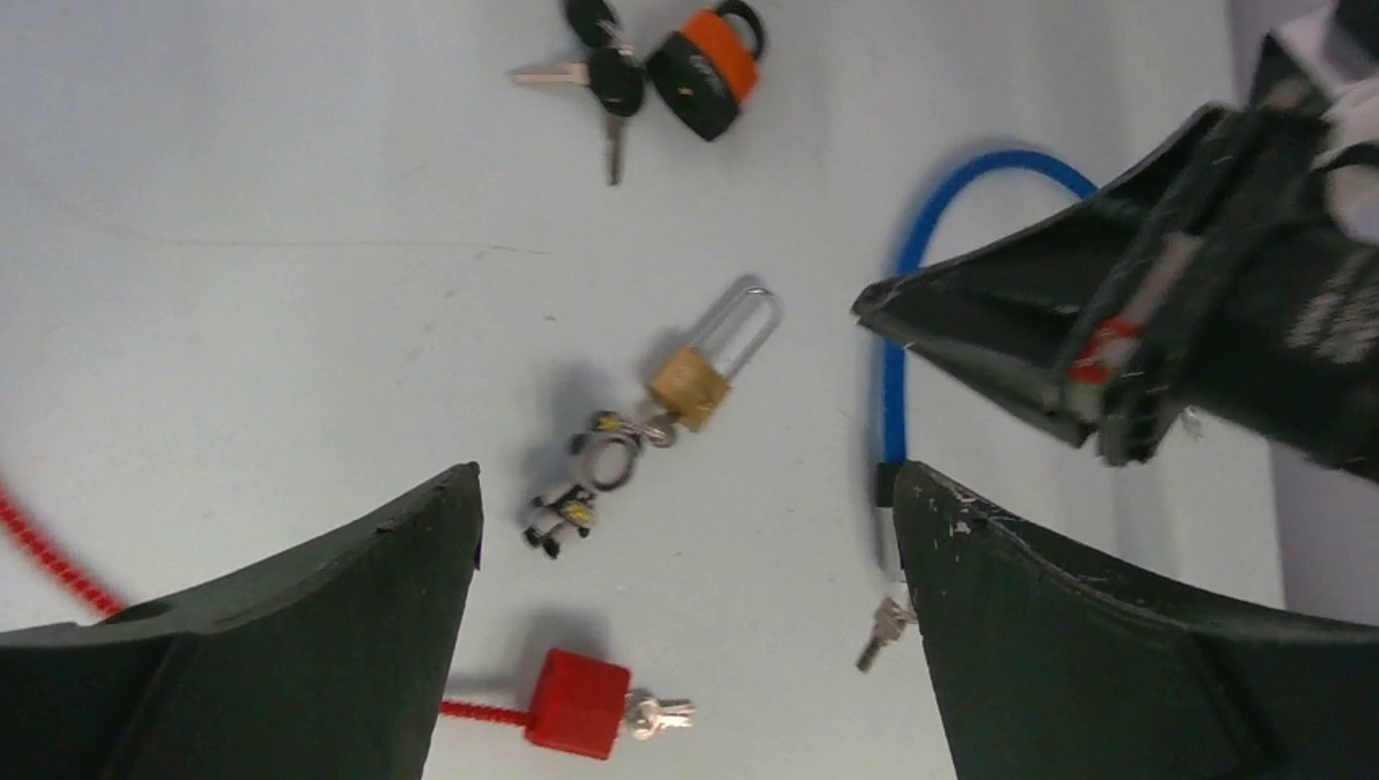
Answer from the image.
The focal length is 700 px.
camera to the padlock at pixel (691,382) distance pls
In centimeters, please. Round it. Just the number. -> 30
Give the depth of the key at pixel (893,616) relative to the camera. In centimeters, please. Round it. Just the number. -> 37
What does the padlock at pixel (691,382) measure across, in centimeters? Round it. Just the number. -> 3
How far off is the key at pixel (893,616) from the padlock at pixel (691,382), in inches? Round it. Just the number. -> 7
